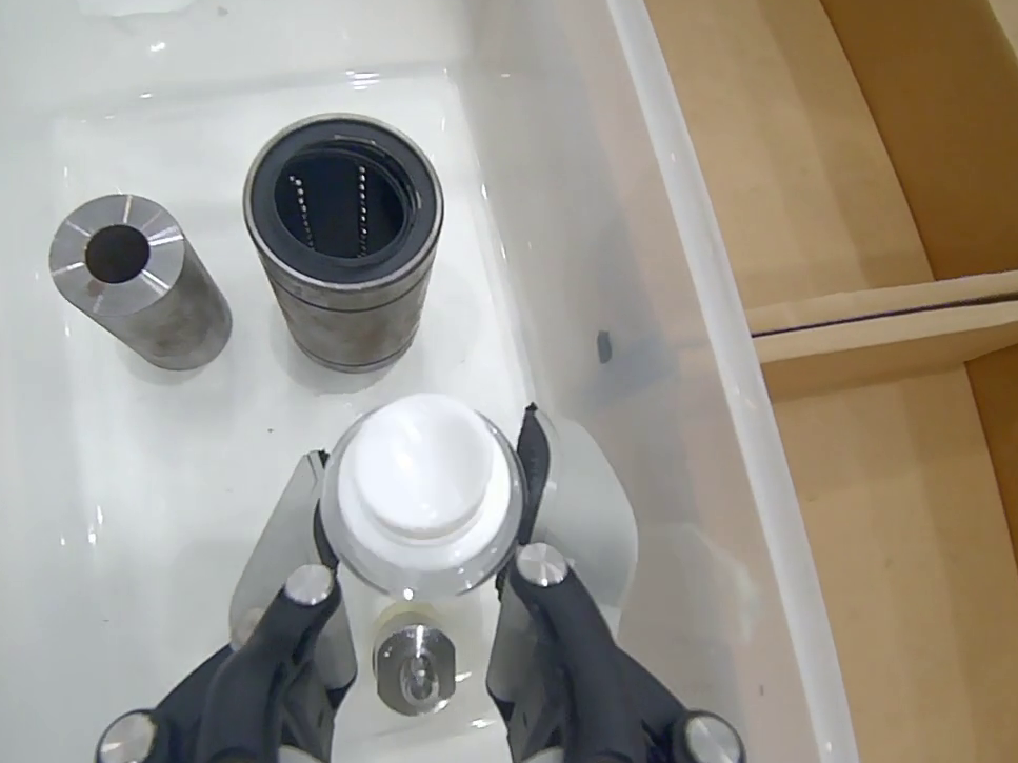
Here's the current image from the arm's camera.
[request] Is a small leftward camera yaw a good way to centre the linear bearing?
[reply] yes
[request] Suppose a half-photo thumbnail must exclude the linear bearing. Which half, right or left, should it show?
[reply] right
